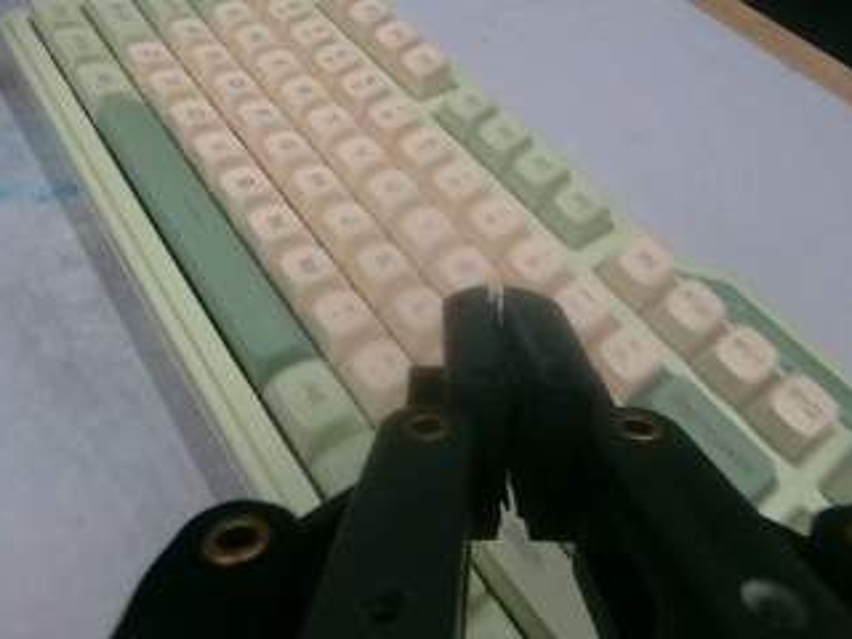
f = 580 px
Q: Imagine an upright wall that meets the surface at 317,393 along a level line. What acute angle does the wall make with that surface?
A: 88°
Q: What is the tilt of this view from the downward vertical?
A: 37°
